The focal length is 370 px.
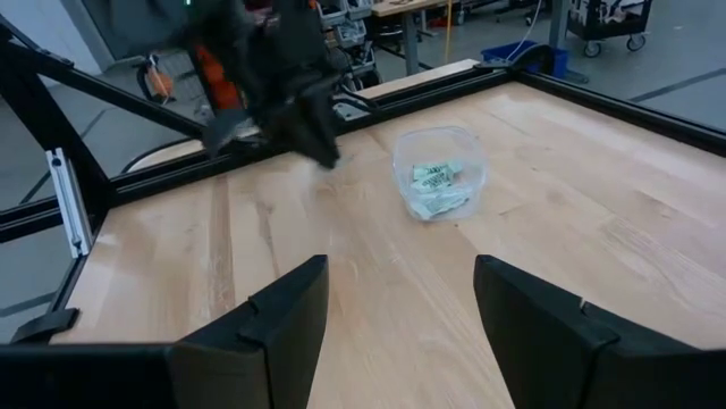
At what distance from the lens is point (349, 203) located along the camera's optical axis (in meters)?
0.45

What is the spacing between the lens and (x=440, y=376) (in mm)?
262

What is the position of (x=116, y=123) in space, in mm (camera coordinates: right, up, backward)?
(-2265, 748, -3305)

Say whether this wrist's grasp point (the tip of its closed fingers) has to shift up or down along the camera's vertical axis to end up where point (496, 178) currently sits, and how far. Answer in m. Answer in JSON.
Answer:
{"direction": "up", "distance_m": 0.051}

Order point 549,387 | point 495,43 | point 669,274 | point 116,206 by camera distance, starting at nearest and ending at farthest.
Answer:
point 549,387, point 669,274, point 116,206, point 495,43

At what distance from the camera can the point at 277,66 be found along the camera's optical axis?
330 millimetres

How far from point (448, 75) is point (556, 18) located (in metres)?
2.61

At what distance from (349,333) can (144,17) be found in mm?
290

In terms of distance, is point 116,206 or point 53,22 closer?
point 116,206

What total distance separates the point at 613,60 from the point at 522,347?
135.26 inches

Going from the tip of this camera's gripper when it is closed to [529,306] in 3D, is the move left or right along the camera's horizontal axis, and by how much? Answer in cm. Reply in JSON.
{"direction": "right", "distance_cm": 2.4}

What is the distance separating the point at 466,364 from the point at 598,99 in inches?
18.49

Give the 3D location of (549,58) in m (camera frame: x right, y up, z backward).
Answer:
(0.345, 0.274, -0.679)

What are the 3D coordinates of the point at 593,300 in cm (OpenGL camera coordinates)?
(18.2, -7.5, -28.8)

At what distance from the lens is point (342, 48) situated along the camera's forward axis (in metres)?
2.11

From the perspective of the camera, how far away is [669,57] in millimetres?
2597

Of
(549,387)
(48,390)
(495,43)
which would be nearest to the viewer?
(48,390)

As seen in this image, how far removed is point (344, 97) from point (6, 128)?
456.1 centimetres

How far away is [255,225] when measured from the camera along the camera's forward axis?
45.1 centimetres

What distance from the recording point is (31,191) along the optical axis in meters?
2.37

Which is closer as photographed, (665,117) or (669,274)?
(669,274)

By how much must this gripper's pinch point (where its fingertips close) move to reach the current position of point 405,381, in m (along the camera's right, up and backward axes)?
(0.019, -0.108, -0.154)

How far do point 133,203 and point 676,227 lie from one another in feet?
2.23

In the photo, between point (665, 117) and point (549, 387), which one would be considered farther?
point (665, 117)

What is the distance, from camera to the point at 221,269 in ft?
1.30

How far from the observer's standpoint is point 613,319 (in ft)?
0.22

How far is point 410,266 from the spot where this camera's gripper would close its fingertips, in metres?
0.25
